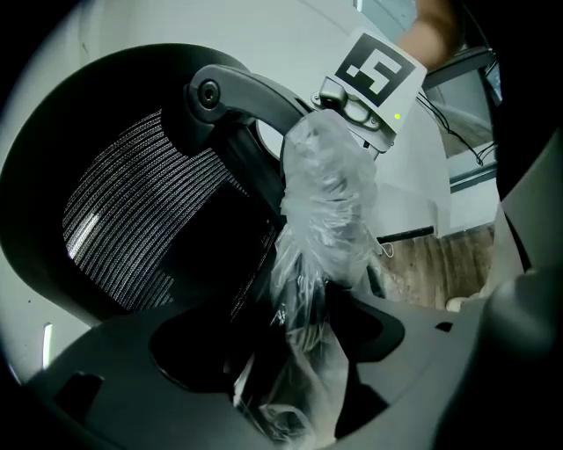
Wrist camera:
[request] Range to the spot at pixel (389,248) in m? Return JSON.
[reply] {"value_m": 0.928}
